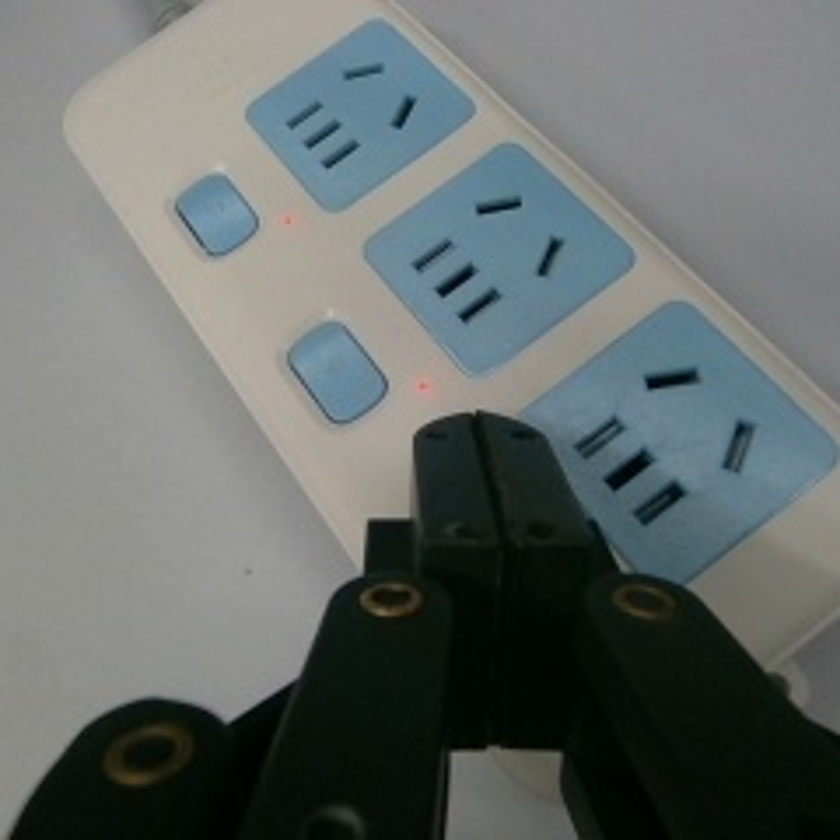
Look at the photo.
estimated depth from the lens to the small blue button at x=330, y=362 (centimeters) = 12.6
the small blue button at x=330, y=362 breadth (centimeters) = 1.1
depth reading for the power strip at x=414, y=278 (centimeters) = 12.9
